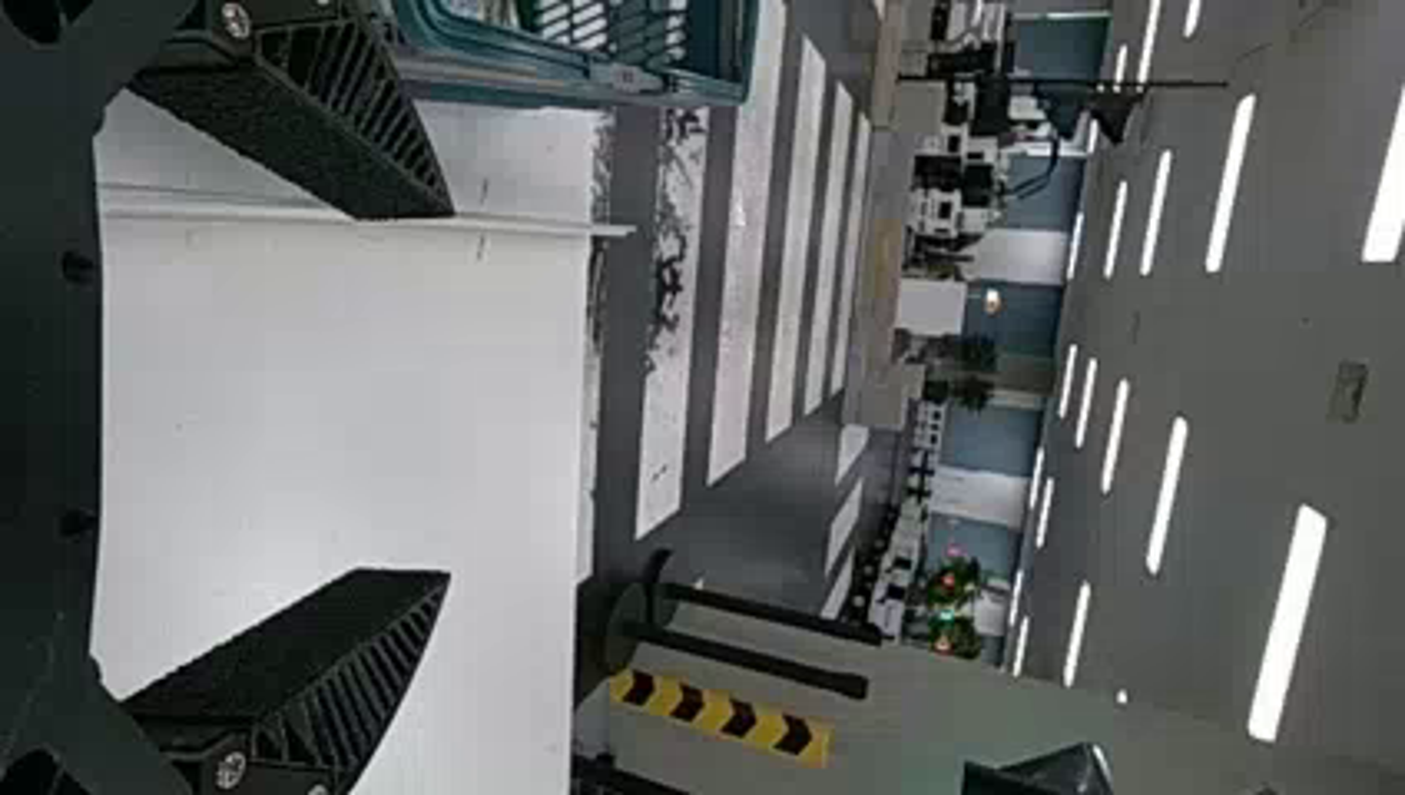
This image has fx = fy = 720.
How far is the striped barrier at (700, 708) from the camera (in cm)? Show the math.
Physical size ≈ 78.5 cm
Edges: (611, 681), (826, 748)
Size in pixels = √((826 − 611)² + (748 − 681)²) = 225 px
Distance from the camera = focal length × physical size ÷ size in pixels = 720 × 78.5 ÷ 225 = 251.2 cm
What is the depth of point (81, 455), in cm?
12.3
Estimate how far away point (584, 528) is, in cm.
227.0
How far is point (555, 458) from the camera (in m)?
0.590
